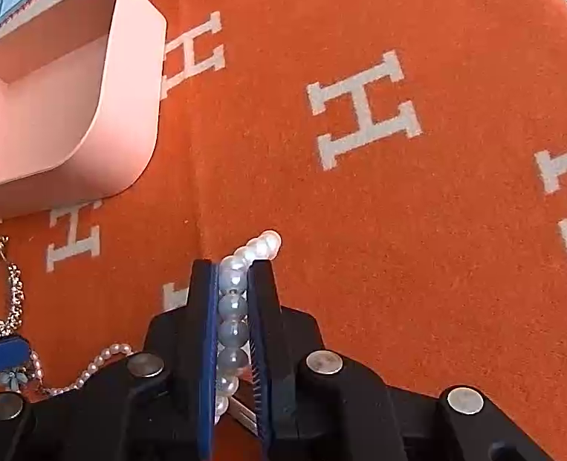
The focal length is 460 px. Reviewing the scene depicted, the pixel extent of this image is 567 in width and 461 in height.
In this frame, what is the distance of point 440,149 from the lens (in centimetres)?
17.8

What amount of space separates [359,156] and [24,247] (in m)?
0.217

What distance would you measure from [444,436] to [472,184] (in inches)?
4.77

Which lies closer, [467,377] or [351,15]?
[467,377]

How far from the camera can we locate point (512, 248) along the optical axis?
159mm

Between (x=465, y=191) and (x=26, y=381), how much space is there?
0.255m

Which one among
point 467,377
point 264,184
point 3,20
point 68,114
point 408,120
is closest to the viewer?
point 467,377

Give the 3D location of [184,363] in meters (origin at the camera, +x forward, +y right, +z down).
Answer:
(0.085, -0.019, 0.026)

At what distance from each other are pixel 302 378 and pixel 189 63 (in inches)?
8.22

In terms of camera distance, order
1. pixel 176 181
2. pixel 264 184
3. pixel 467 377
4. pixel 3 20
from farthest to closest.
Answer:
pixel 3 20 > pixel 176 181 > pixel 264 184 > pixel 467 377

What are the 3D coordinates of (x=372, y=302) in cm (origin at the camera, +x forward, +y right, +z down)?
(17.6, 3.5, 2.8)

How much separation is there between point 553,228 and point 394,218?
0.213ft

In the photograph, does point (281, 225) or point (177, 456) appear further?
point (281, 225)

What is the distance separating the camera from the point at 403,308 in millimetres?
171

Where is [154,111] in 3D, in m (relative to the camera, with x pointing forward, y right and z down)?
(0.240, -0.071, -0.065)

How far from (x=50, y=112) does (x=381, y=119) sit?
23.1 centimetres

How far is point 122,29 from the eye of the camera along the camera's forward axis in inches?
8.55

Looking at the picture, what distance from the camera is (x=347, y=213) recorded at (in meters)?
0.188

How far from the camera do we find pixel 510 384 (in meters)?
0.147

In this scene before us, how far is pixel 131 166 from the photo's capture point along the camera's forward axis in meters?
0.229

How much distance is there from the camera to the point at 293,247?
0.194 metres

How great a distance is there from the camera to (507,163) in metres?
0.166

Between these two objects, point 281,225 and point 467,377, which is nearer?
point 467,377
